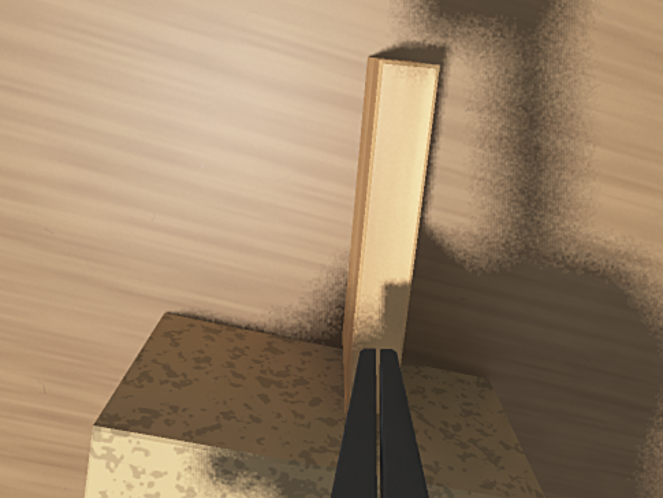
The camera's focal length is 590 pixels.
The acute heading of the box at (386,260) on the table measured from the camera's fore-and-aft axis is 4°.
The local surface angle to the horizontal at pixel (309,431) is 90°.
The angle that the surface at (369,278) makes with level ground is 1°.
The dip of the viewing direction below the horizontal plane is 71°.
